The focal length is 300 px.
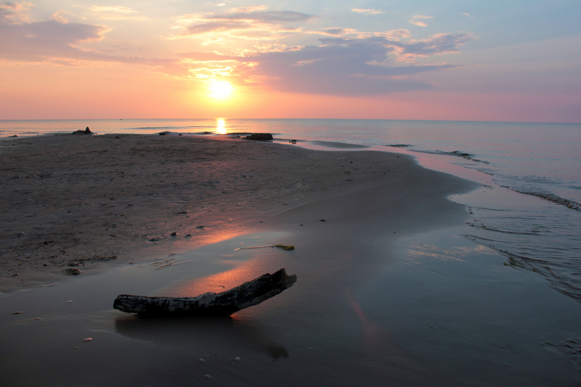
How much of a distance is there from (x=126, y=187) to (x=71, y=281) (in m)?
5.26

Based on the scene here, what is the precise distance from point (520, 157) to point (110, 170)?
2320cm

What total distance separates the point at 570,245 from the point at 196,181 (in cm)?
876

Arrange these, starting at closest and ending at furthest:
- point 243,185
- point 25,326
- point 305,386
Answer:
point 305,386
point 25,326
point 243,185

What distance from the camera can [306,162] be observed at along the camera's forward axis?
46.2ft

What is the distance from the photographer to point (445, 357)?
2225mm

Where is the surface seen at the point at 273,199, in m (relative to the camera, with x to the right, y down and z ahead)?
(-0.43, 0.14, 7.66)

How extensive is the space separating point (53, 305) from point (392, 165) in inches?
522

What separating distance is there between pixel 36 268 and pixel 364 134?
1730 inches

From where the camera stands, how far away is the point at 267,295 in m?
2.35

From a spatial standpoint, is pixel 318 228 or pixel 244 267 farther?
pixel 318 228

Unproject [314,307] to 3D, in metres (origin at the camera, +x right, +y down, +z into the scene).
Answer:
(0.22, 1.06, 2.77)

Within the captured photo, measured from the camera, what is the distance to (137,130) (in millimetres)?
48625

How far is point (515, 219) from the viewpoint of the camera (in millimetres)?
6297

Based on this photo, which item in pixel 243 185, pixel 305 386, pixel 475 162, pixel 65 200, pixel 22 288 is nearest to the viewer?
pixel 305 386

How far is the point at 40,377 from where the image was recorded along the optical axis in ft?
6.13

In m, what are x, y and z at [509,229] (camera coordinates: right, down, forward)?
(4.12, 0.68, 5.61)

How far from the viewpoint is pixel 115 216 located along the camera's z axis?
5711mm

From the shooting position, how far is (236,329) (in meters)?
2.41

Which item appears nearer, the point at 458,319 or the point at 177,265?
the point at 458,319

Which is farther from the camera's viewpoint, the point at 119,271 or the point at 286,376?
the point at 119,271

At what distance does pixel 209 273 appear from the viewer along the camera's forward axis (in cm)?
350

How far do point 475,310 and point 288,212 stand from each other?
13.5 ft
